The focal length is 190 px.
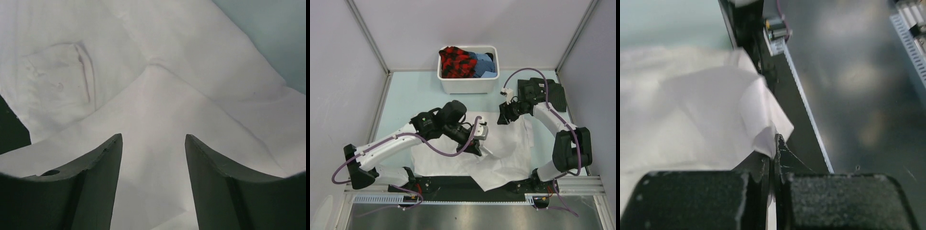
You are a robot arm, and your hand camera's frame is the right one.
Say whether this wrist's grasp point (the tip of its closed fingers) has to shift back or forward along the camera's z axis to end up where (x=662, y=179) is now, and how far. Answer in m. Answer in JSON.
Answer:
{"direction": "back", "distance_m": 0.116}

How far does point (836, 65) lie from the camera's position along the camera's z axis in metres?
0.482

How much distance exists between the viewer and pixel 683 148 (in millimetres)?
385

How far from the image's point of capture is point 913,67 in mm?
514

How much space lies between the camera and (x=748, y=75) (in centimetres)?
42.7

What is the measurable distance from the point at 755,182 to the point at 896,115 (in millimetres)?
533

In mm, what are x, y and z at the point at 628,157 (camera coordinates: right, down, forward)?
(-285, 78, 360)

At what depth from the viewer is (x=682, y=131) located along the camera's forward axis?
391 millimetres

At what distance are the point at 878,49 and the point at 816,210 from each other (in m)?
0.592

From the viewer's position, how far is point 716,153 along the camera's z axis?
392 millimetres

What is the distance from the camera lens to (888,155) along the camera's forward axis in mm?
445

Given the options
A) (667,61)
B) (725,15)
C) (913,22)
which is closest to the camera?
(667,61)

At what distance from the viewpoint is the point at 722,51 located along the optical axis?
1.466 feet

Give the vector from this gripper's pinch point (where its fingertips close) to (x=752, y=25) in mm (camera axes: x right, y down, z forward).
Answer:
(-42, -199, 220)

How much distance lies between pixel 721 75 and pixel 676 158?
0.660 feet

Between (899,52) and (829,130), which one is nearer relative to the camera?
(829,130)

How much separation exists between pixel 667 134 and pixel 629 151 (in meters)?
0.073

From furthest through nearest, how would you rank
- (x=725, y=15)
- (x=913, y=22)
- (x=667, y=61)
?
(x=913, y=22), (x=725, y=15), (x=667, y=61)

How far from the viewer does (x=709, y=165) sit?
38.4cm

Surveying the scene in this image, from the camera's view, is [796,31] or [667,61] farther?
[796,31]

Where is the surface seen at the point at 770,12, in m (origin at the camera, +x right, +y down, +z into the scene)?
(-0.011, -0.275, 0.493)

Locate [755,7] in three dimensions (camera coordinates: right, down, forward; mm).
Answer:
(-34, -194, 330)

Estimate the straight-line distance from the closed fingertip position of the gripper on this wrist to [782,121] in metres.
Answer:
0.271

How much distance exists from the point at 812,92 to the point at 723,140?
23.7 centimetres

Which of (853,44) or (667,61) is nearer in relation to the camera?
(667,61)

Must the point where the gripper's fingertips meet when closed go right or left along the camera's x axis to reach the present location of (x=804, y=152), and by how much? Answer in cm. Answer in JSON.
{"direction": "right", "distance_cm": 6.9}

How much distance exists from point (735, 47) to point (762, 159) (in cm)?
41.8
